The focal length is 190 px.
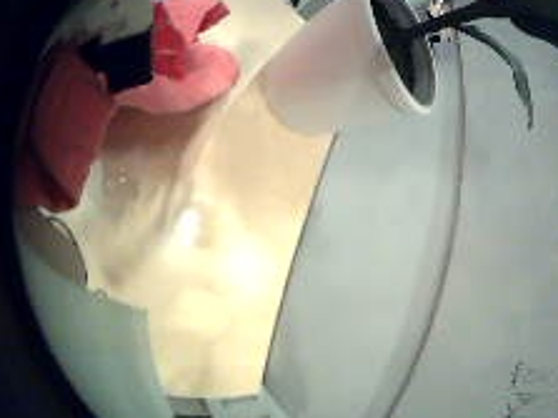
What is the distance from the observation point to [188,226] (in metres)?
0.265

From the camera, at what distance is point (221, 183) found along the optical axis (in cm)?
27.8

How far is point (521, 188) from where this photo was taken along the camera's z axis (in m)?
0.238

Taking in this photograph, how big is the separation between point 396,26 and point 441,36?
3.145ft

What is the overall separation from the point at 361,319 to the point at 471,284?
0.432m

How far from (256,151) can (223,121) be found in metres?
0.066

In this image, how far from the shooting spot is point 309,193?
1.139 ft

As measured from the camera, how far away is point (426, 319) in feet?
1.429

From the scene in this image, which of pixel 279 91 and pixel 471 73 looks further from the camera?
pixel 471 73

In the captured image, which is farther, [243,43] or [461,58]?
[461,58]

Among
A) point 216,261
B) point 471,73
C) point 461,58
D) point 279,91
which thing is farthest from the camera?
point 461,58

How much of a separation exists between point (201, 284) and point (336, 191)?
0.786 metres

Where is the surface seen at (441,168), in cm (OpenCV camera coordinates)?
(57.7, -14.1, 49.4)

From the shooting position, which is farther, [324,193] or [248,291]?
[324,193]

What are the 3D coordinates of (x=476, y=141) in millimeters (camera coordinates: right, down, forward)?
(673, -236, 381)

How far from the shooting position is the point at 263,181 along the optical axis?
306mm

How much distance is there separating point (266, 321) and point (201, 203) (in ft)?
0.763

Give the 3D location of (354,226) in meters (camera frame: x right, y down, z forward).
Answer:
(0.321, 0.082, 0.777)

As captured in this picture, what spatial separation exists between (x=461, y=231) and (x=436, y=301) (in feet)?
0.818

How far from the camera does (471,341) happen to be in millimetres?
285

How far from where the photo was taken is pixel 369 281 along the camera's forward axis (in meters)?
0.651

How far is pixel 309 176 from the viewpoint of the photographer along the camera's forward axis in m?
0.342

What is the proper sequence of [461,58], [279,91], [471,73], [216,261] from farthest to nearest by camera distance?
[461,58] > [471,73] > [216,261] > [279,91]
